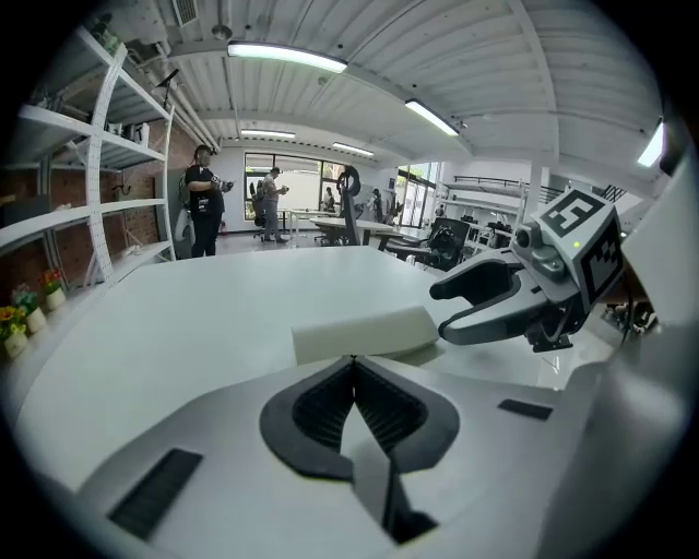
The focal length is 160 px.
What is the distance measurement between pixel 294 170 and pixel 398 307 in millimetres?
5706

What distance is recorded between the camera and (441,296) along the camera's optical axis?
0.19 m

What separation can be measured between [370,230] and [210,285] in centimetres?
169.6

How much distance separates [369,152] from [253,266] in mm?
4828

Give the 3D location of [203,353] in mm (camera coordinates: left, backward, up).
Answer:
(162, -136, -84)

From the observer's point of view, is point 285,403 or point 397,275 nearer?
point 285,403

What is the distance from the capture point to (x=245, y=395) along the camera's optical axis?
0.07m

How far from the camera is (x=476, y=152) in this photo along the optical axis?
9.114ft

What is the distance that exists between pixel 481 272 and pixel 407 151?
535.7 cm

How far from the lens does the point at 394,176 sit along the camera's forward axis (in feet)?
17.78

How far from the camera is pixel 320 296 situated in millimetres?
280

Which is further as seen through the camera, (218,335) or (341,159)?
(341,159)

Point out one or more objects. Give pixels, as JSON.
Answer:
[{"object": "case", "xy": [366, 331]}]

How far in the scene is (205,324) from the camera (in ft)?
0.57

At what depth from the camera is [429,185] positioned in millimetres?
5252

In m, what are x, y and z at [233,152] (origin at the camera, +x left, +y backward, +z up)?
(3.399, -3.479, 3.606)

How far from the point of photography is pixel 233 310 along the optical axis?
0.21 metres

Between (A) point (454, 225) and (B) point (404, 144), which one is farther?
(B) point (404, 144)
